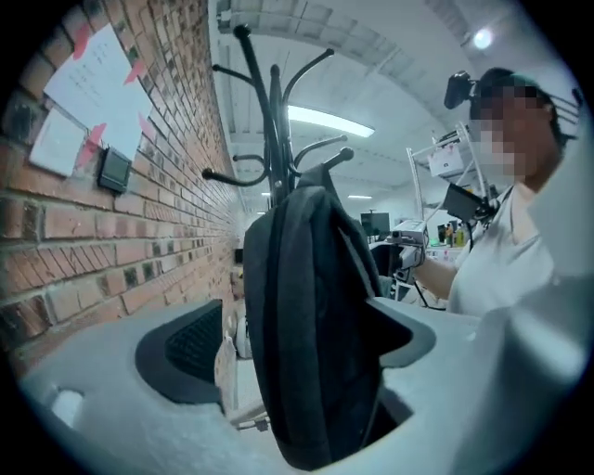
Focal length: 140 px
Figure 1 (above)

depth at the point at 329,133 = 205 centimeters
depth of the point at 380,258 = 33 centimeters
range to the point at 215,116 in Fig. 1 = 88 centimeters
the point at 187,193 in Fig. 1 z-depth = 58 centimeters
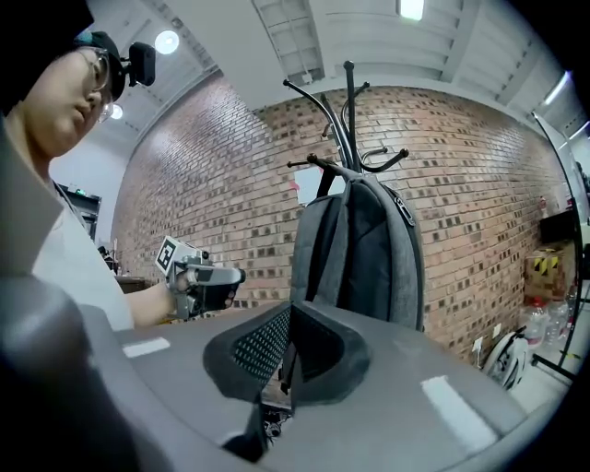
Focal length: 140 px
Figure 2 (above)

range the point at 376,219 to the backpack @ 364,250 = 4 centimeters
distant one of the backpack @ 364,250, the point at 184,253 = the point at 184,253
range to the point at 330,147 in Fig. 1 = 250 centimeters
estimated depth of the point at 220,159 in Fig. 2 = 101 centimeters
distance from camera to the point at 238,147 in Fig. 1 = 217 centimeters
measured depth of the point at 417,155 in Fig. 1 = 99 centimeters
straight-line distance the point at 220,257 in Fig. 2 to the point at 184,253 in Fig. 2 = 72 centimeters
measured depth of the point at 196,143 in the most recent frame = 120 centimeters
